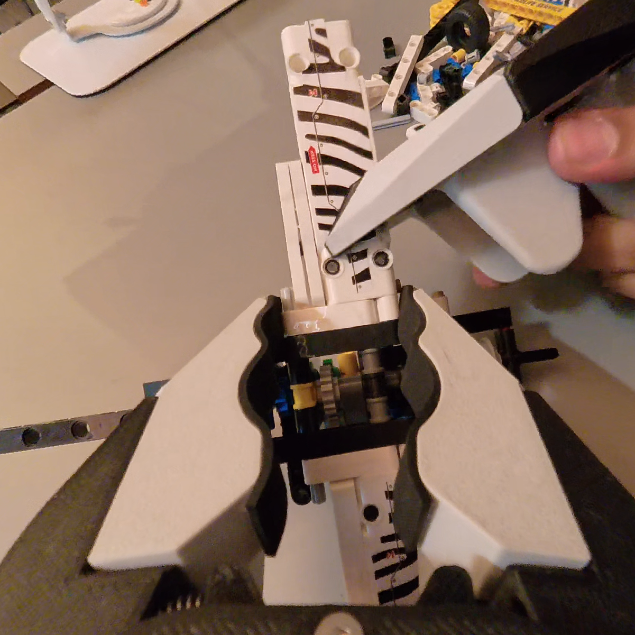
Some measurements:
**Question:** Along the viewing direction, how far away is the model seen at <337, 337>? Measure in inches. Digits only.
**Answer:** 5

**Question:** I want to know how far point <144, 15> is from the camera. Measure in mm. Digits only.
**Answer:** 446

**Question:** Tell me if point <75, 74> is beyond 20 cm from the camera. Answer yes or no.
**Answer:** Yes.

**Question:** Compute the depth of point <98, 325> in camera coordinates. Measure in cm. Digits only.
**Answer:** 25

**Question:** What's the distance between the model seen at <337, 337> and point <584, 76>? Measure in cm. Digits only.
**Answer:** 10

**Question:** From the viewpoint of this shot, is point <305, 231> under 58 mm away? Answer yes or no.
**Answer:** No.

